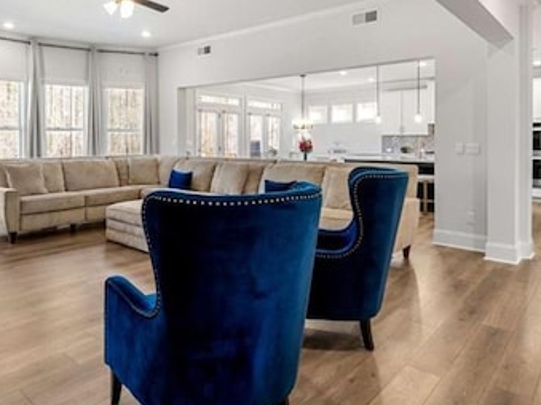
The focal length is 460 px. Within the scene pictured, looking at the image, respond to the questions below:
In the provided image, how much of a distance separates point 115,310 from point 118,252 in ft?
10.0

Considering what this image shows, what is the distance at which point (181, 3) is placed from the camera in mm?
5532

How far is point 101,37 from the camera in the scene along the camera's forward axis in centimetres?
729

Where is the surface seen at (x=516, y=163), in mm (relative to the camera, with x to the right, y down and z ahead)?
(2417, -410, 4702)

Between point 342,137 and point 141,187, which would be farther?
point 342,137

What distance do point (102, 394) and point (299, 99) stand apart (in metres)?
11.8

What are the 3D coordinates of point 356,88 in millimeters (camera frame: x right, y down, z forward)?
(2199, -2996, 11799)

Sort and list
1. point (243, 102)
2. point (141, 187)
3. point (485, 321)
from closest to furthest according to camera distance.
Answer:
point (485, 321) → point (141, 187) → point (243, 102)

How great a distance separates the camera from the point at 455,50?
510 cm

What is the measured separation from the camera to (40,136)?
24.1 feet

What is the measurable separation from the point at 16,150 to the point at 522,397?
25.1 ft

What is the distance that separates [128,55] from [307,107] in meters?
6.15

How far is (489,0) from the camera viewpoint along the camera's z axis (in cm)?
363

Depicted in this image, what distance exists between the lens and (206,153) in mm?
10445

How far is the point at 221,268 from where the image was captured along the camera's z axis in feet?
5.06

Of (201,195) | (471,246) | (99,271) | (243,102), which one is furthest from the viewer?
(243,102)

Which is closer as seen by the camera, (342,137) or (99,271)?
(99,271)

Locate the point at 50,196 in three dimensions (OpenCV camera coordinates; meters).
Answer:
(-2.78, -0.08, 5.54)

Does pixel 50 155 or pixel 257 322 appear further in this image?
pixel 50 155

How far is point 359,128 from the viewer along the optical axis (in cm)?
1199

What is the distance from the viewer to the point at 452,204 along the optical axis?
17.6 feet

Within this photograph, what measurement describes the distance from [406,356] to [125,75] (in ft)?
24.0

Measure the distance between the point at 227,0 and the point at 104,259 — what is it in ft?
11.2
